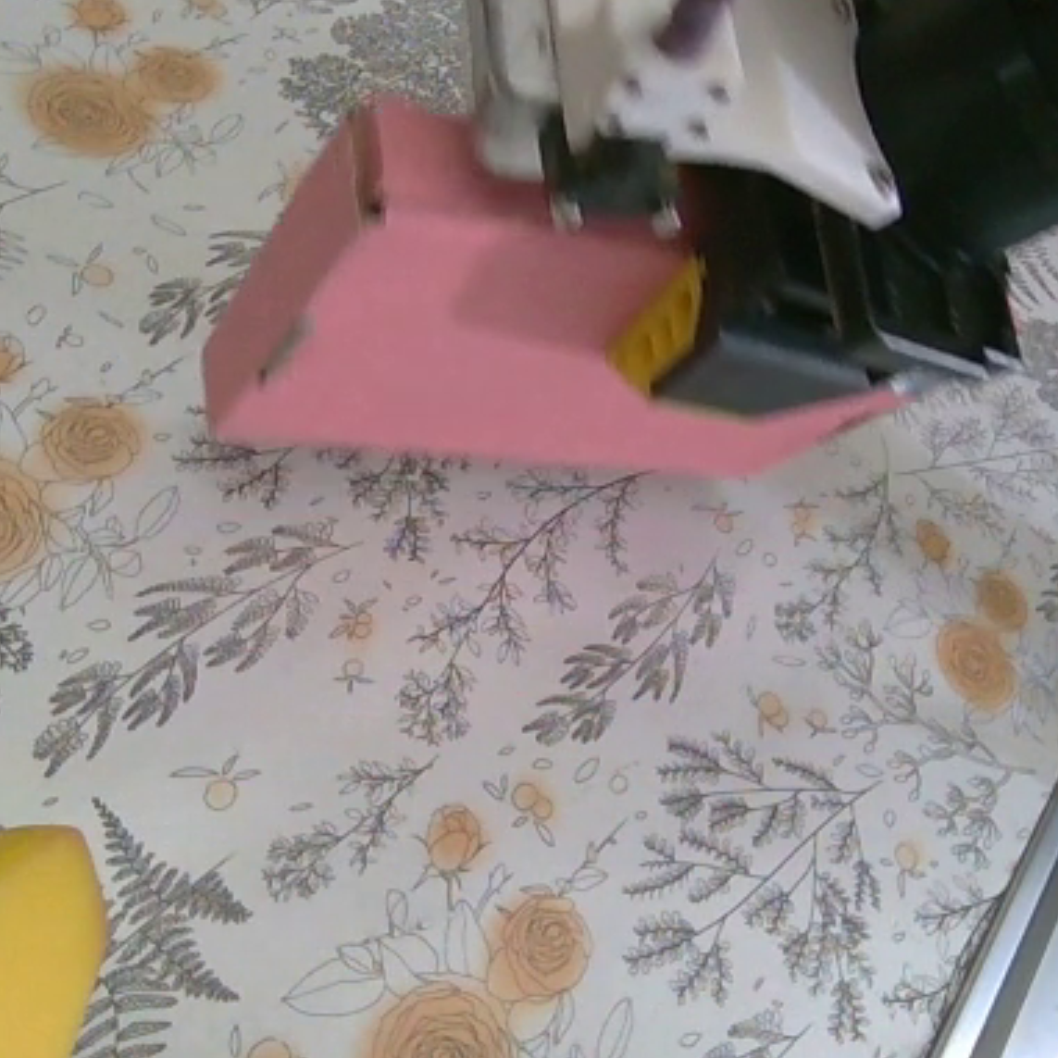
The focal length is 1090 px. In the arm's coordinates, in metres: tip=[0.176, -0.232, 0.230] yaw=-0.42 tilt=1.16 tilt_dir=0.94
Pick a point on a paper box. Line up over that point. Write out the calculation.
Paper box: at (454, 315)
Going straight down, the gripper lands: below the image
Error right in the image ≈ 0.000 m
Error up in the image ≈ 0.153 m
Image right, in the arm's axes = (cos(yaw), sin(yaw)) = (cos(-0.42), sin(-0.42)) = (0.913, -0.408)
Image up, in the arm's axes = (-sin(yaw), cos(yaw)) = (0.408, 0.913)
Move = error right · image right + error up · image up = 0.000 · (0.913, -0.408) + 0.153 · (0.408, 0.913) = (0.062, 0.140) m
Target = tip + move = (0.176, -0.232) + (0.062, 0.140) = (0.238, -0.092) m
Length of the move = √(0.062² + 0.140²) = 0.153 m
Lined up before moving (within 0.02 m)? 0.153 ≥ 0.02, so no
